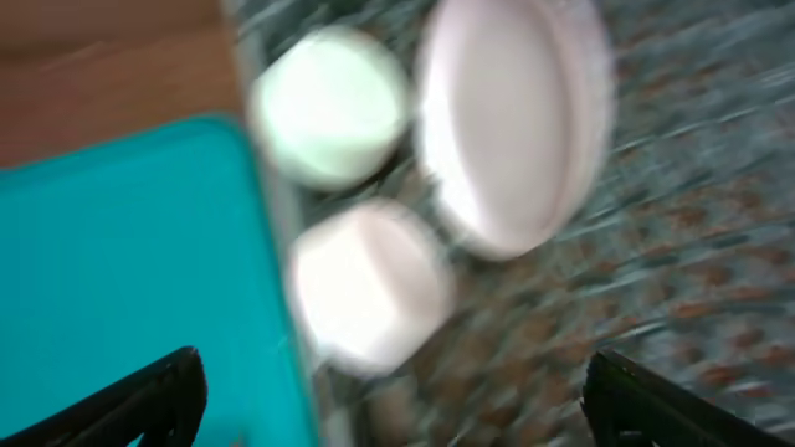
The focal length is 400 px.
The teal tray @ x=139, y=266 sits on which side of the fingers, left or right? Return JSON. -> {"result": "left"}
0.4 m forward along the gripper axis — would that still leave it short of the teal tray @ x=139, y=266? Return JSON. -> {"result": false}
